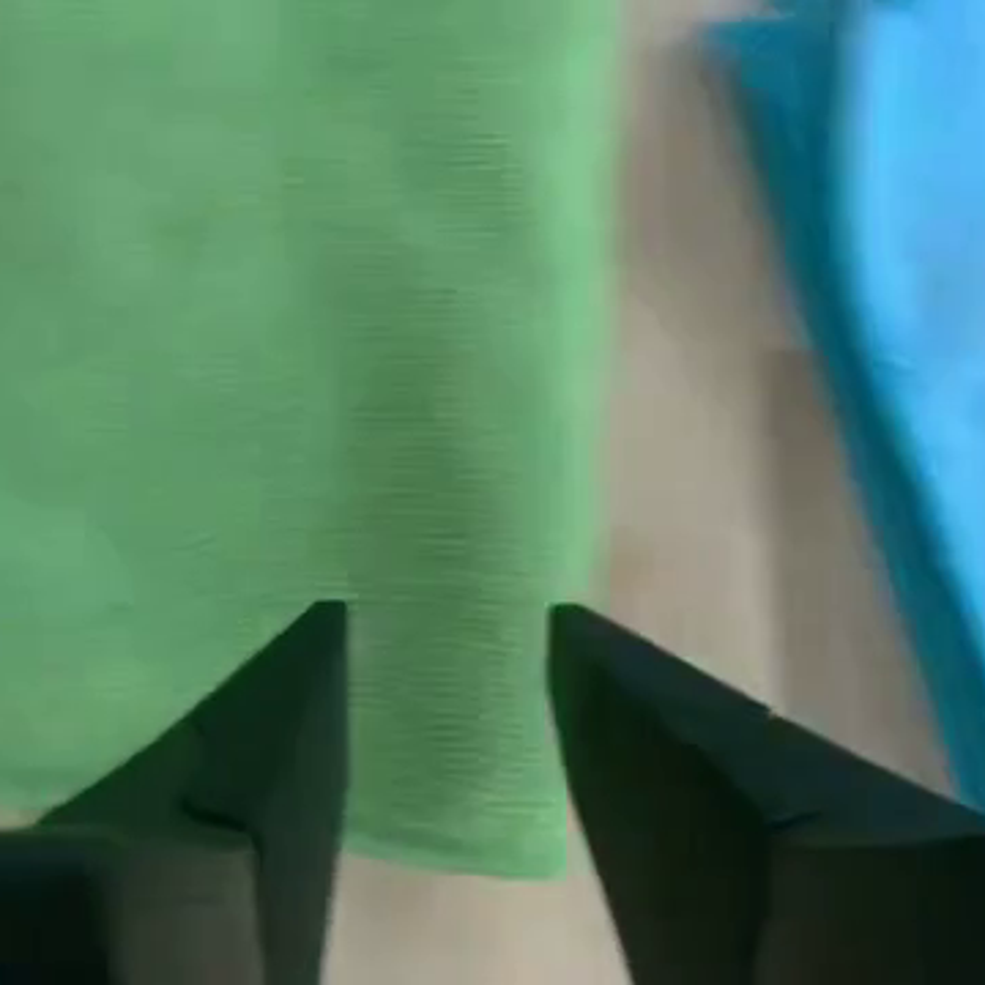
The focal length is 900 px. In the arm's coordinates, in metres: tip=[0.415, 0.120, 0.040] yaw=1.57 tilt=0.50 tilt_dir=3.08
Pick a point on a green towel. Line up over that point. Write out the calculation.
Green towel: pixel (138, 373)
Spot straight below the gripper: (439, 636)
Offset right in the picture ≈ -0.053 m
Offset up in the picture ≈ 0.045 m
Picture right, in the arm's axes = (cos(yaw), sin(yaw)) = (cos(1.57), sin(1.57)) = (0.001, 1.000)
Picture up, in the arm's axes = (-sin(yaw), cos(yaw)) = (-1.000, 0.001)
Move = offset right · picture right + offset up · picture up = -0.053 · (0.001, 1.000) + 0.045 · (-1.000, 0.001) = (-0.045, -0.053) m
Goal = tip + move = (0.415, 0.120) + (-0.045, -0.053) = (0.370, 0.067) m
Distance to move = √((-0.045)² + (-0.053)²) = 0.070 m
Lined up to begin with (within 0.02 m)? 0.070 ≥ 0.02, so no
